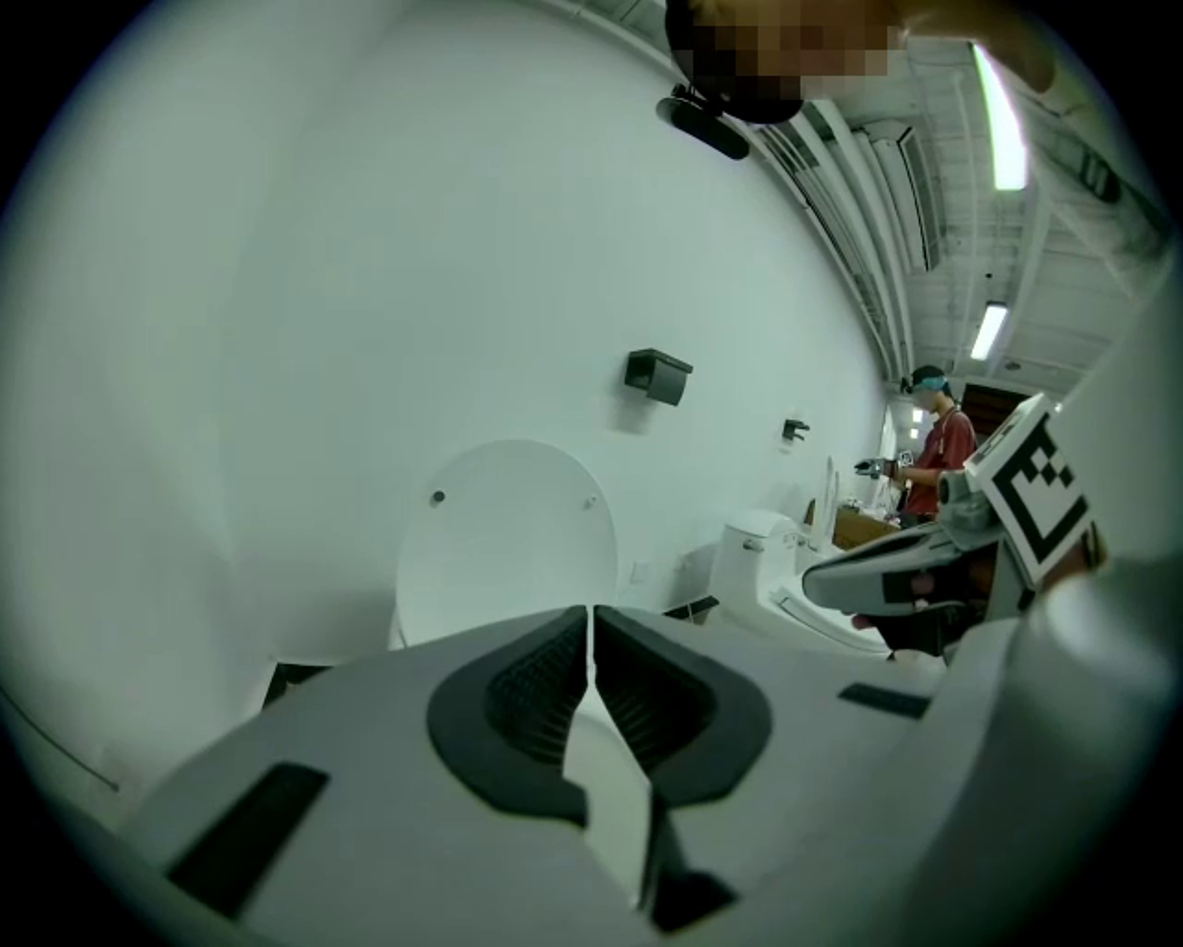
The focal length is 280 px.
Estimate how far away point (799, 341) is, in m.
1.291
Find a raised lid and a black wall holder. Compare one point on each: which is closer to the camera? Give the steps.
Raised lid: at (509, 537), depth ~ 42.1 cm
Black wall holder: at (655, 374), depth ~ 73.0 cm
Comparison: 42.1 < 73.0
Closer to the camera: raised lid
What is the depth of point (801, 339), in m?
1.300
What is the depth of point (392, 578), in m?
0.611
